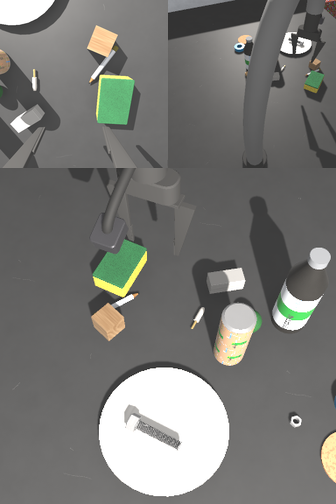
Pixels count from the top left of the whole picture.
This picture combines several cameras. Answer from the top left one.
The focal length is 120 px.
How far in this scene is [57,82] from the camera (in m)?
0.266

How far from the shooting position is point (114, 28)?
23.3 centimetres

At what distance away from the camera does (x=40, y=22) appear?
23.3cm

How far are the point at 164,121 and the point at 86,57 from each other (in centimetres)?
24.3

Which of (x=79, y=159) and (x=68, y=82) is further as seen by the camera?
(x=79, y=159)

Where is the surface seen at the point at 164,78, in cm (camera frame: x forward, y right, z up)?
(25.9, 17.4, 1.3)

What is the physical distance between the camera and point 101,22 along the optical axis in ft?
0.757

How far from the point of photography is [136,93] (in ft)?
0.885

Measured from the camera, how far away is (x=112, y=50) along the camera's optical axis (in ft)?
0.777

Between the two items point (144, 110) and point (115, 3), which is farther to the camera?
point (144, 110)

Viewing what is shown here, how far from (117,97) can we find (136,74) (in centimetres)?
7.1

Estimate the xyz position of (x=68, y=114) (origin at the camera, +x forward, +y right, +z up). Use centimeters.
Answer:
(28.8, -3.8, -7.5)

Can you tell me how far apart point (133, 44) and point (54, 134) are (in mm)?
280

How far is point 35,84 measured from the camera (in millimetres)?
259

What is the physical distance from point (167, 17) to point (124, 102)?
0.595 ft

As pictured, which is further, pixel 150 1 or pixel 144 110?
pixel 144 110

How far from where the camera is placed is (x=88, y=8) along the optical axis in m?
0.224
